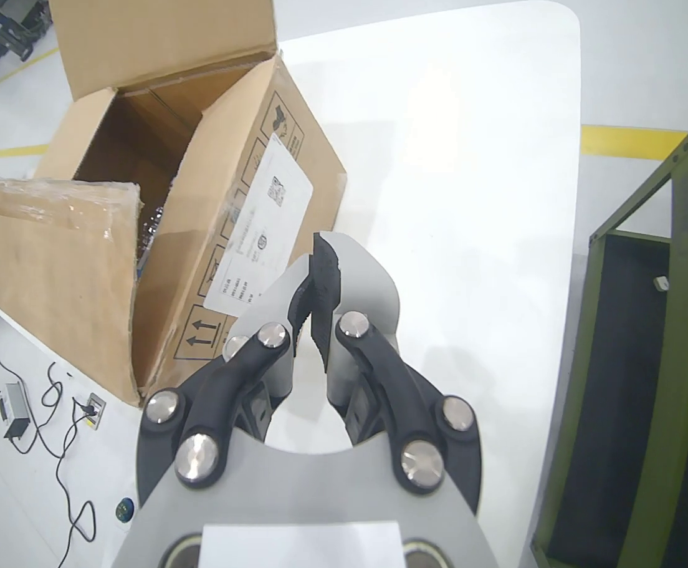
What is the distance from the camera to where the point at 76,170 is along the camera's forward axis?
0.232m

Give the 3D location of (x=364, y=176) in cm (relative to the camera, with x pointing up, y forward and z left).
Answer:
(11.8, 32.4, -2.0)

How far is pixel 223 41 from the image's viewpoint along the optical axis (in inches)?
6.92

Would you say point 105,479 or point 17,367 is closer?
point 105,479

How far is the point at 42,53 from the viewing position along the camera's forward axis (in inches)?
106.59

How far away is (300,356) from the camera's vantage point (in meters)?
0.306

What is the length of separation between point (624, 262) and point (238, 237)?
0.781m

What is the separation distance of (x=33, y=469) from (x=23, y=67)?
4698 millimetres

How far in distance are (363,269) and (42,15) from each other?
582.8cm

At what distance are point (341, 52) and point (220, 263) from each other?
37.0 centimetres

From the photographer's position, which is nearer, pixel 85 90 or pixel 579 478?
pixel 85 90

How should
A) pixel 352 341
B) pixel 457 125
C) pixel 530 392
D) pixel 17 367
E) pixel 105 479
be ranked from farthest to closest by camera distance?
pixel 17 367 > pixel 105 479 > pixel 457 125 > pixel 530 392 > pixel 352 341

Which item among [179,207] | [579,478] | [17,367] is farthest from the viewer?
[17,367]

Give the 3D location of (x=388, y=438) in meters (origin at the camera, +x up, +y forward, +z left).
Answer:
(-0.033, 0.067, -0.009)

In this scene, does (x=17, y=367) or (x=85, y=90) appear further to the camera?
(x=17, y=367)

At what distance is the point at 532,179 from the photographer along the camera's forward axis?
26.8 cm

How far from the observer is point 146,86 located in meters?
0.224

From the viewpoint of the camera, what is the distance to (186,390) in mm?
74

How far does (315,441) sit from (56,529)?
1.631 metres

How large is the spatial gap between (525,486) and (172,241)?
0.987 ft

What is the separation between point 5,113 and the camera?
8.447 feet

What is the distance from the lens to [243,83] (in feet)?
0.619

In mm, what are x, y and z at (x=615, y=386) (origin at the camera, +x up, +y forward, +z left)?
(-196, 593, -517)
